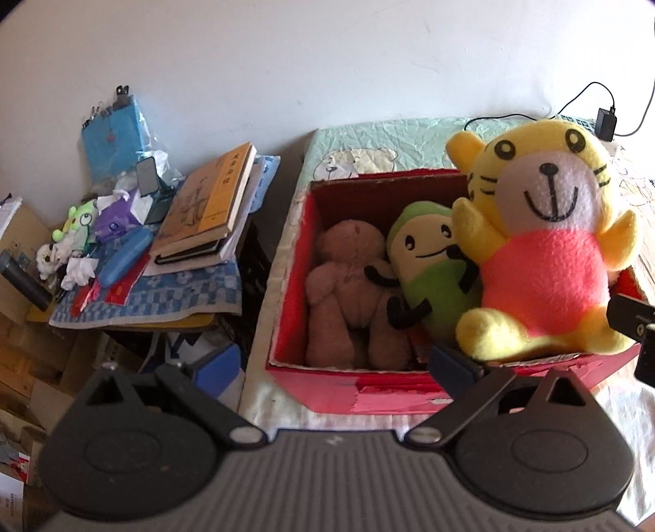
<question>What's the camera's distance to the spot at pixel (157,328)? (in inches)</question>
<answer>The spot at pixel (157,328) sits about 16.4 in away.</answer>
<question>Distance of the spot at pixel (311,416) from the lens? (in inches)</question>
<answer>Depth: 10.8 in.</answer>
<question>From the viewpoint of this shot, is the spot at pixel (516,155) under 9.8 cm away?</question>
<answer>No.</answer>
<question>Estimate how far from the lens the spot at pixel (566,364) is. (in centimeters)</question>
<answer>About 14.6 cm from the camera.</answer>
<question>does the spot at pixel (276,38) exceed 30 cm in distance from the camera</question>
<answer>Yes.</answer>
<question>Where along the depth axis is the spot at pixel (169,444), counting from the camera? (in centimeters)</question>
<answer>Roughly 5.1 cm.</answer>
